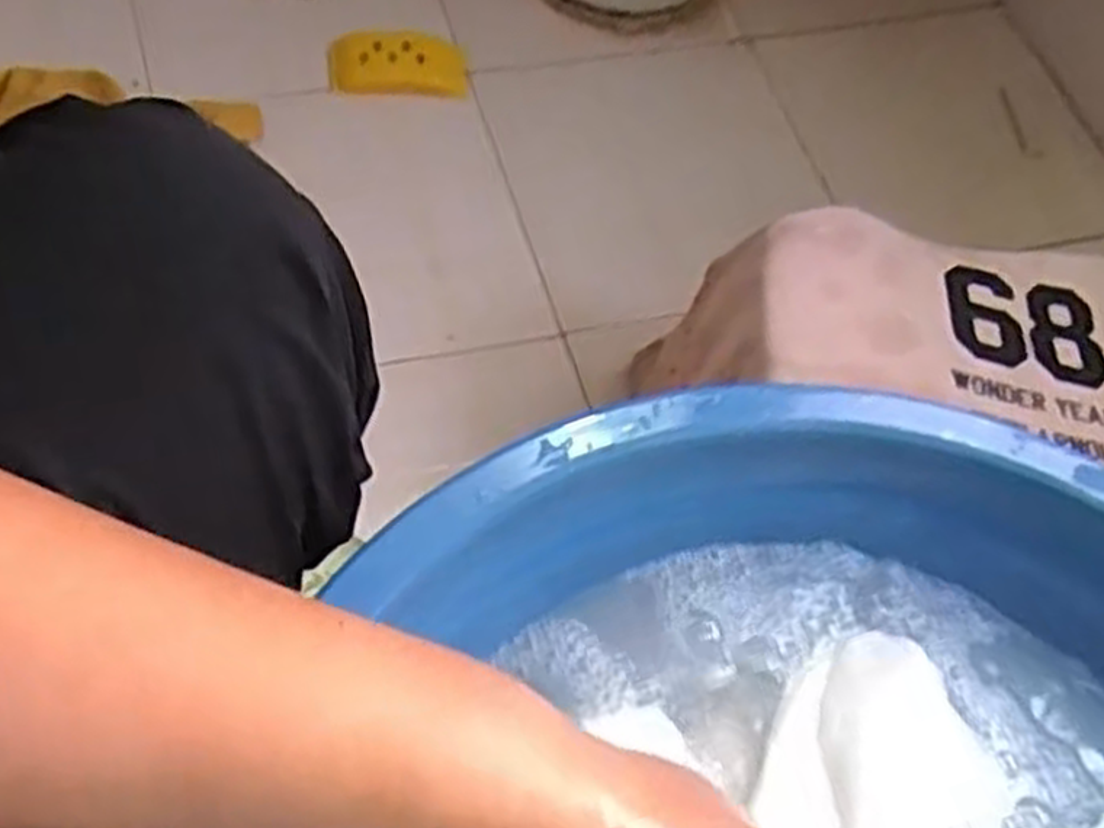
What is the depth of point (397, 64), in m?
1.035
